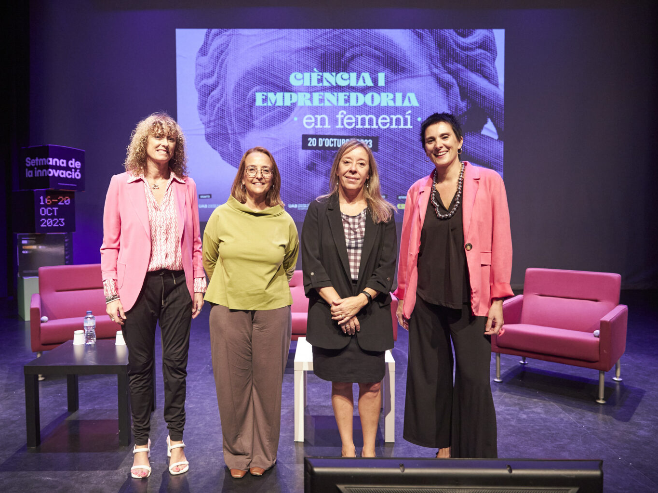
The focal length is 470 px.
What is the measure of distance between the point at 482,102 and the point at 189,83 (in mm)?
4337

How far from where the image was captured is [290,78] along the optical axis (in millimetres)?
6937

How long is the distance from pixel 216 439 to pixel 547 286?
292 centimetres

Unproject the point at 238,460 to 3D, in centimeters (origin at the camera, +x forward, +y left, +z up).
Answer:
(227, 43, -103)

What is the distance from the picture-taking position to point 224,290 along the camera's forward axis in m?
2.19

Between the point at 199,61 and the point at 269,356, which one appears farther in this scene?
the point at 199,61

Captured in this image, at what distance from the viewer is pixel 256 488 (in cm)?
217

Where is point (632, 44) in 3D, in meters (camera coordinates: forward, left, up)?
(7.37, -4.66, 3.11)

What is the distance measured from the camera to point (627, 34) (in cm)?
735

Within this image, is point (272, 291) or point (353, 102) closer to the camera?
point (272, 291)

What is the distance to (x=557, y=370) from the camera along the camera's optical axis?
4.01 meters

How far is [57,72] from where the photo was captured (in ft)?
23.4

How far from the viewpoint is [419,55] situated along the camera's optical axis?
274 inches

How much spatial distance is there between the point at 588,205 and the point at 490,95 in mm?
2370

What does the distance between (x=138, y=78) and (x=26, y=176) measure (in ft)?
7.66

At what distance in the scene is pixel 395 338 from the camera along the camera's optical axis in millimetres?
4684

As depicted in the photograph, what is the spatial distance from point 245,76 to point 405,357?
15.7 ft

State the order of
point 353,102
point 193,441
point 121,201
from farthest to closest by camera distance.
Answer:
point 353,102, point 193,441, point 121,201

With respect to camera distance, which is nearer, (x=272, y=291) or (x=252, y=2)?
(x=272, y=291)

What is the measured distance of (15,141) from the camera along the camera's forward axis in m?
6.91

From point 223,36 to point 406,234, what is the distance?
19.2ft

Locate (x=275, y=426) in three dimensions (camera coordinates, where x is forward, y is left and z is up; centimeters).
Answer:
(230, 26, -87)

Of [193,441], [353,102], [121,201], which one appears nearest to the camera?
[121,201]
